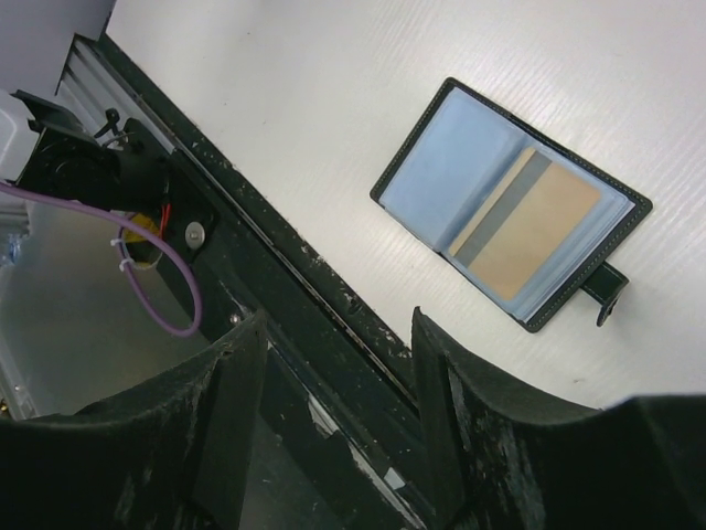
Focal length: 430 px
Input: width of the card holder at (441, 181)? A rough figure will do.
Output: 0.10 meters.
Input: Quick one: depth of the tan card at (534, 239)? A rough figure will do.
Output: 0.27 meters.
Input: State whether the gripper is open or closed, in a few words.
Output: It is open.
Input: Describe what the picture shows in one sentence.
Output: A dark gripper is above a pale tabletop where an open card holder with clear sleeves holds a tan card with a grey stripe, beside a dark rail and a purple cable.
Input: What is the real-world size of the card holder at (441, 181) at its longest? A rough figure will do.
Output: 0.17 meters.
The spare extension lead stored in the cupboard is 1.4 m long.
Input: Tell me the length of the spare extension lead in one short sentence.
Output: The spare extension lead is 1.4 m long.
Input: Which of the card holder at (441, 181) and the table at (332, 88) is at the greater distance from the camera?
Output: The table.
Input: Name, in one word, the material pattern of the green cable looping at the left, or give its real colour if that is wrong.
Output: Purple
